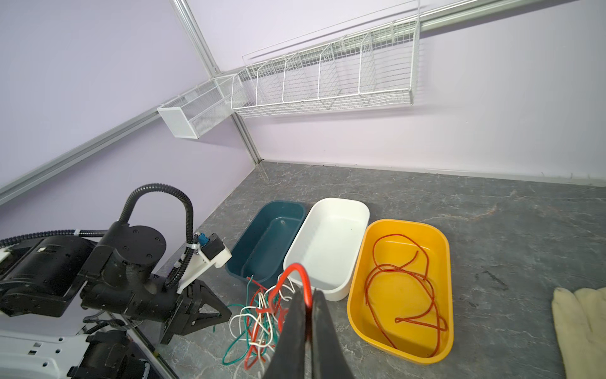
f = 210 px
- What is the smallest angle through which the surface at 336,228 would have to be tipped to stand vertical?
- 87°
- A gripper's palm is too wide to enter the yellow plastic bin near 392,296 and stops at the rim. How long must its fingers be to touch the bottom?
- 6.2 cm
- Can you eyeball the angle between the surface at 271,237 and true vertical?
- 88°
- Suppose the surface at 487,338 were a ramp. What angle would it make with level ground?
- 0°
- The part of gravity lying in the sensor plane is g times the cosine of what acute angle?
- 37°
